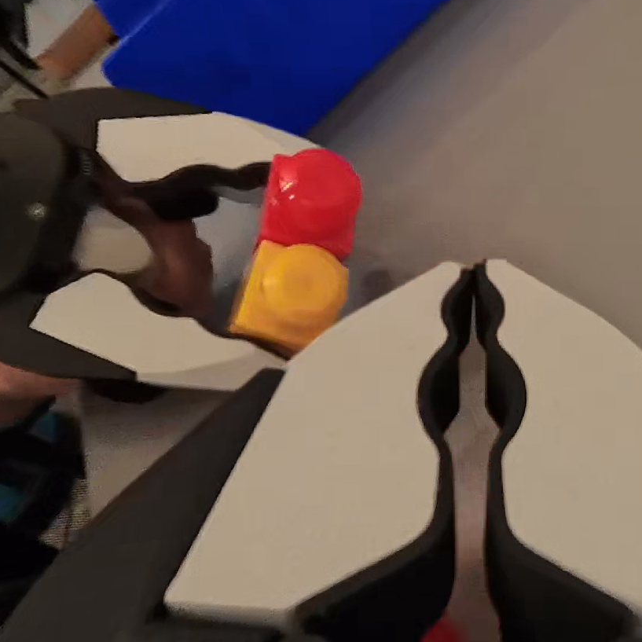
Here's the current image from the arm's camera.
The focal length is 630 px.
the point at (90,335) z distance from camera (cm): 24.1
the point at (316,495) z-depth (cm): 7.8
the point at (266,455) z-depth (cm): 8.4
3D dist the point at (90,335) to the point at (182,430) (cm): 10.3
